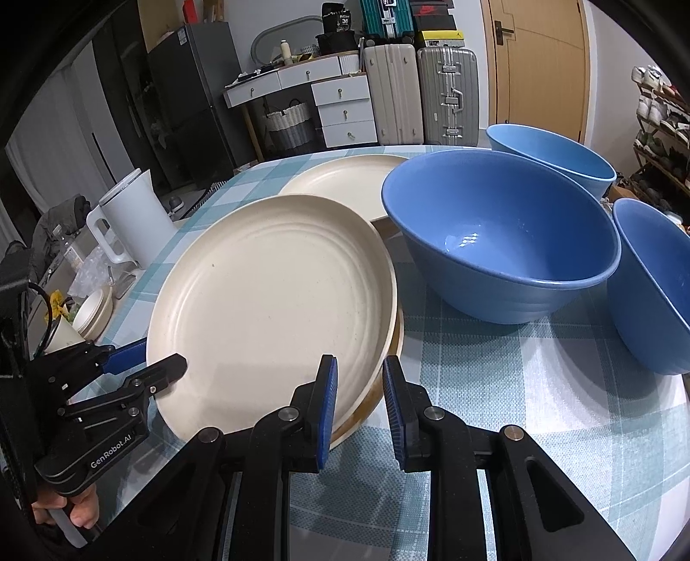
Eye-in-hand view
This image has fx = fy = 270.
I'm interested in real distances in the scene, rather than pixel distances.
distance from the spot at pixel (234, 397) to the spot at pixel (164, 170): 2834 mm
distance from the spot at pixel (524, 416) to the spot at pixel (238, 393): 185 mm
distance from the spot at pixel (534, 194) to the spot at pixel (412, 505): 253 mm
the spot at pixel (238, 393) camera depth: 150 mm
